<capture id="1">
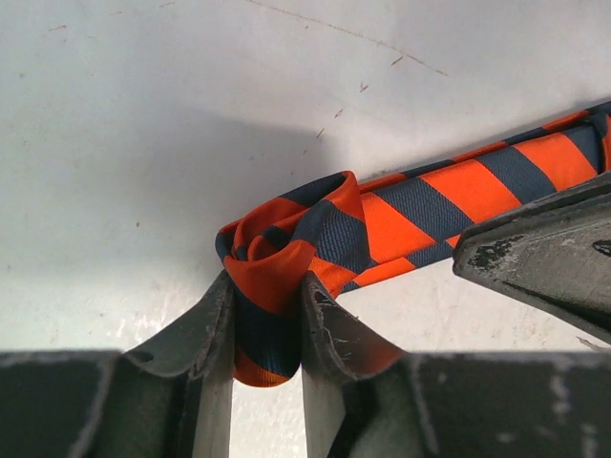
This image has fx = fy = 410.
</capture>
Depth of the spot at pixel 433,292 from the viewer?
about 22.2 cm
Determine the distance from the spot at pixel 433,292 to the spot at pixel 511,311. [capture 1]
about 6.7 cm
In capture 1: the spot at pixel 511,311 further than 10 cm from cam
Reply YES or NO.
YES
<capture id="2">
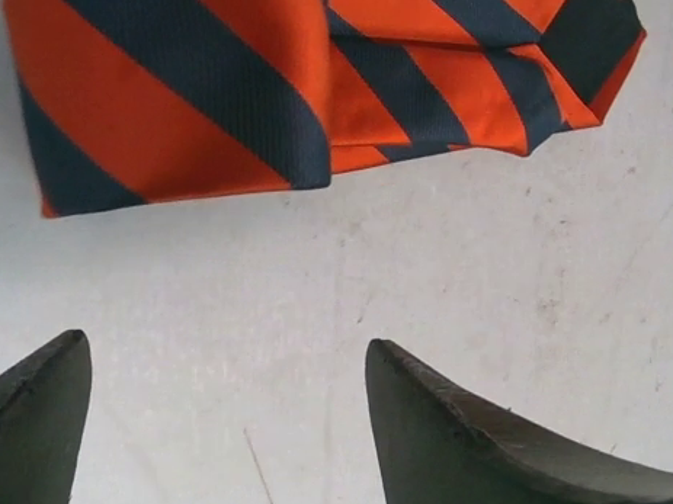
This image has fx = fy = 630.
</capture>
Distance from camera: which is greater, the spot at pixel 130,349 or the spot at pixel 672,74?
the spot at pixel 672,74
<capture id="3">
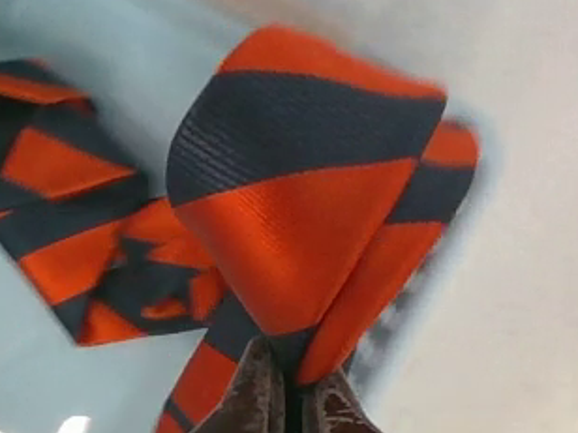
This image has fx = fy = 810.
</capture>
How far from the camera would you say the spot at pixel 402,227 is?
about 13.3 cm
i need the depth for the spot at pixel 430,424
about 35.0 cm
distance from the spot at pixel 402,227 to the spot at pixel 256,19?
about 15.7 cm
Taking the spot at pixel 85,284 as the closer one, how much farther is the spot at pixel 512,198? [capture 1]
about 6.4 cm
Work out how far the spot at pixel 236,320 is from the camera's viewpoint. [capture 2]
about 22.2 cm
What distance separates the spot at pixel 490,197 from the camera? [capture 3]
about 34.9 cm
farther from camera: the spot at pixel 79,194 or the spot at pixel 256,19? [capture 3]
the spot at pixel 79,194
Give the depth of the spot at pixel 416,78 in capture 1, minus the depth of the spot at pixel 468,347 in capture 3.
-16.7 cm
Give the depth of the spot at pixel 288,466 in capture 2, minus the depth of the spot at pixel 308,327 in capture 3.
12.1 cm
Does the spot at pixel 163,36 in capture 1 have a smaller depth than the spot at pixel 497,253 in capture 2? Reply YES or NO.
YES
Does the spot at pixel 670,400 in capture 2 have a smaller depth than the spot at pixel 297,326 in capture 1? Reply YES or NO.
NO
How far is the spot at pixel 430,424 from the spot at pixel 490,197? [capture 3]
about 10.3 cm
